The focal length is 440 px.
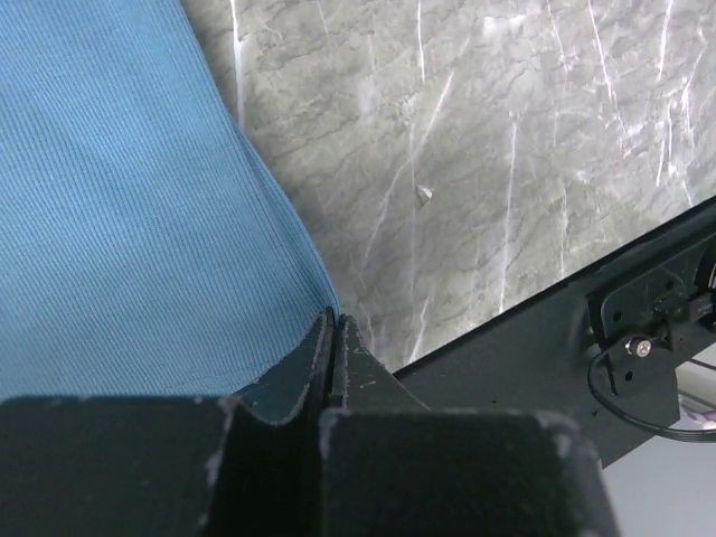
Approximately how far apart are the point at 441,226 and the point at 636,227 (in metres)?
0.12

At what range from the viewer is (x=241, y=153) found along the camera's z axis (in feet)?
0.49

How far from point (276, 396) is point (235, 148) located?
9.8 centimetres

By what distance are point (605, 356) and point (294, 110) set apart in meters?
0.21

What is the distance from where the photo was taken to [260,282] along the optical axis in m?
0.16

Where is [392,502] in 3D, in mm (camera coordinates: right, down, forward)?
(2, 16, 29)

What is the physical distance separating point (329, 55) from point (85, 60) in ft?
0.28

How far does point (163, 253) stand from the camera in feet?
0.48

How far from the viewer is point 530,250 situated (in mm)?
222

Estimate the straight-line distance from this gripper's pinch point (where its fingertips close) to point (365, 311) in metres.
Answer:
0.05

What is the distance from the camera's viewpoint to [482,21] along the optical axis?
0.629 ft

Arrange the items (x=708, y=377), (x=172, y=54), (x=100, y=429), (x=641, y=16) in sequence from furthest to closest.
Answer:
(x=708, y=377), (x=641, y=16), (x=172, y=54), (x=100, y=429)

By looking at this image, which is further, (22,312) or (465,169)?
(465,169)

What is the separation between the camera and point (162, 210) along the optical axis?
14.5 cm

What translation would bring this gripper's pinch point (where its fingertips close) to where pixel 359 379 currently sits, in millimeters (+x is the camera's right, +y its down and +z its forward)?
(7, 4, -60)

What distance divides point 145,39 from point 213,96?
0.03 metres

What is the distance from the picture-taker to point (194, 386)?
6.31 inches

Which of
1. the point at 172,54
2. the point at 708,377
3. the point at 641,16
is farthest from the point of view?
the point at 708,377

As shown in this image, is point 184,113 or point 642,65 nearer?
point 184,113

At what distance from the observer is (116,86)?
5.35 inches

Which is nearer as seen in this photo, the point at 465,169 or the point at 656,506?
the point at 465,169

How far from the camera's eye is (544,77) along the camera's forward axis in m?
0.21

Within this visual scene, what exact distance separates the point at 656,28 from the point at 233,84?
0.22 metres

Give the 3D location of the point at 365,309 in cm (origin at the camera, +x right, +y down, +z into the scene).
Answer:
(0.4, 1.7, 19.9)

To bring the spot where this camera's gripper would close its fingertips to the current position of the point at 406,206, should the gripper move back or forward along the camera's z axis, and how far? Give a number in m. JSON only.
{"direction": "forward", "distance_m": 0.047}

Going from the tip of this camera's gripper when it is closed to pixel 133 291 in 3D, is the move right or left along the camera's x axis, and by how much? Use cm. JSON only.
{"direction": "left", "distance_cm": 7.0}

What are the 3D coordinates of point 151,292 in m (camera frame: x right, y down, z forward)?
(-0.070, 0.007, 0.149)
